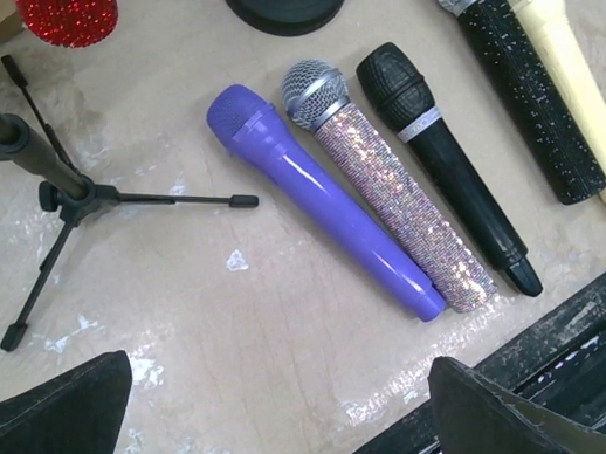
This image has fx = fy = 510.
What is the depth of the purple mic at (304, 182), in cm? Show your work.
Real size ≈ 23.1 cm
Edges: (218, 96), (436, 314)
Size in the image = sqrt((436 - 218)^2 + (314 - 96)^2) = 308 px
Depth = focal length * real size / size in the image = 510 * 23.1 / 308 = 38.2 cm
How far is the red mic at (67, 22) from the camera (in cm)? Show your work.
Real size ≈ 3.5 cm
Edges: (25, 22), (116, 22)
Size in the image = 116 - 25 = 91 px
Depth = focal length * real size / size in the image = 510 * 3.5 / 91 = 19.6 cm
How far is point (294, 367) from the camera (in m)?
0.402
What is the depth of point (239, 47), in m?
0.406
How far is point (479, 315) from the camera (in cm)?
42.8
